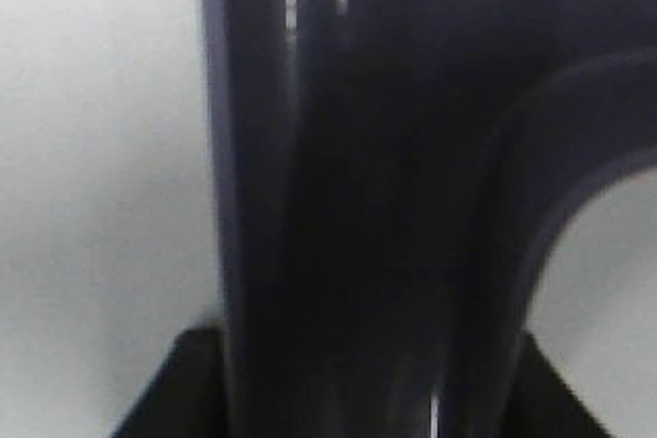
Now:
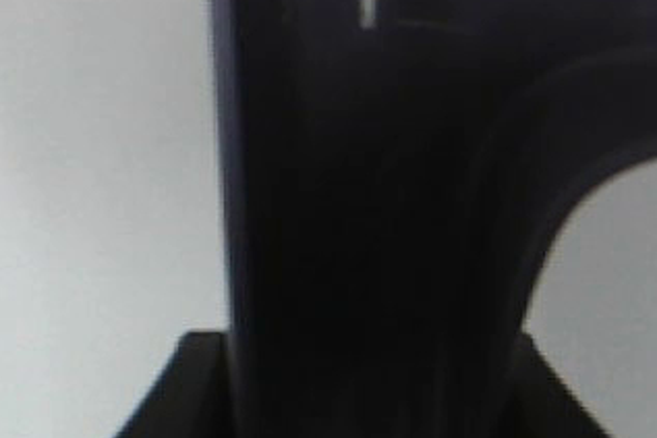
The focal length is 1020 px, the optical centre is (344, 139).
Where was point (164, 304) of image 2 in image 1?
out of view
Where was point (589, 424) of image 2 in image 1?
on the gripper
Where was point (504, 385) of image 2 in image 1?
on the gripper
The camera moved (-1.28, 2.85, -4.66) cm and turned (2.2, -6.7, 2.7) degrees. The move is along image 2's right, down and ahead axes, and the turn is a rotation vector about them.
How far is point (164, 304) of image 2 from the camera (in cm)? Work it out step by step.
Match in image 1: out of view, so can't triangulate
Depth by eye ≈ 18.3 cm
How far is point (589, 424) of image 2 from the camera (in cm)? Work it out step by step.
Match in image 1: it moves with the camera, so can't triangulate
Depth by eye ≈ 9.5 cm
